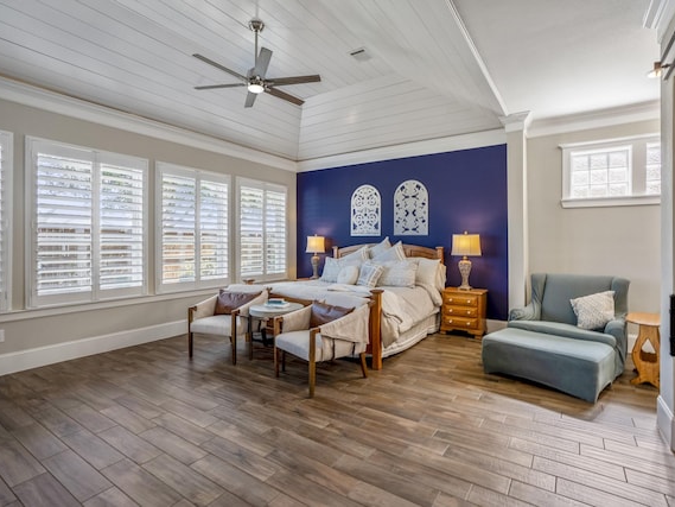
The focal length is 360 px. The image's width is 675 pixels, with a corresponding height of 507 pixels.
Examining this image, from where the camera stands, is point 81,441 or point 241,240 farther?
point 241,240

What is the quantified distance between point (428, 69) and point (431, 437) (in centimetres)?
352

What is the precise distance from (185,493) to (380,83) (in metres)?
5.03

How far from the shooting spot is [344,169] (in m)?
6.67

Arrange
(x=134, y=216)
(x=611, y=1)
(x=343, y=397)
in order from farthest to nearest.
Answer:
(x=134, y=216), (x=343, y=397), (x=611, y=1)

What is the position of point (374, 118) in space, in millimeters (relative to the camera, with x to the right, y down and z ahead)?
(580, -2118, 5577)

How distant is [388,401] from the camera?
2990mm

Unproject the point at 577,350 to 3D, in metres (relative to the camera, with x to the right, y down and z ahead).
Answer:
(2.07, 0.84, 3.04)

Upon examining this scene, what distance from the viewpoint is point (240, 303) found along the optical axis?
14.4 feet

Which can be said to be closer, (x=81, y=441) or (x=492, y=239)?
(x=81, y=441)

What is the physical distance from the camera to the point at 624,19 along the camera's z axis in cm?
246

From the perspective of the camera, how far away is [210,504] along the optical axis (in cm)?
186

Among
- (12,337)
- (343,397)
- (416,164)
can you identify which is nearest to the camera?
(343,397)

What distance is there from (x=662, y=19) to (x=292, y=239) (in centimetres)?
596

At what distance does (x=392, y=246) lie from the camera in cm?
595

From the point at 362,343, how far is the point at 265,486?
1714 millimetres

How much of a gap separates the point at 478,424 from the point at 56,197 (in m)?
4.80

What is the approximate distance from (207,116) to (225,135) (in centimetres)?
53

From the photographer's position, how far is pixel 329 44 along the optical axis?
13.8 feet

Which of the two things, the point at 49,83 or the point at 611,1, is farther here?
the point at 49,83

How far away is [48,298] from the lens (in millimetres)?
4013

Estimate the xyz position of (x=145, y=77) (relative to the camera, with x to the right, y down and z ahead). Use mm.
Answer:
(-2282, -2088, 4306)

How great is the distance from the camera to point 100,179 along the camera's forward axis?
14.5 feet
